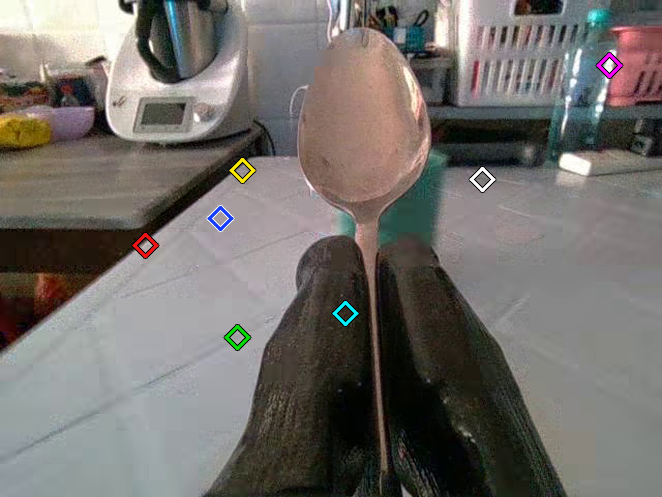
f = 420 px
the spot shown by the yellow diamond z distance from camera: 68.6 cm
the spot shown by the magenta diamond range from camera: 62.4 cm
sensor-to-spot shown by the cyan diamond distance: 6.7 cm
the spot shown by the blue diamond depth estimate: 47.6 cm
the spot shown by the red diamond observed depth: 41.3 cm
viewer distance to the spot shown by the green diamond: 26.8 cm
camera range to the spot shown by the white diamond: 59.5 cm
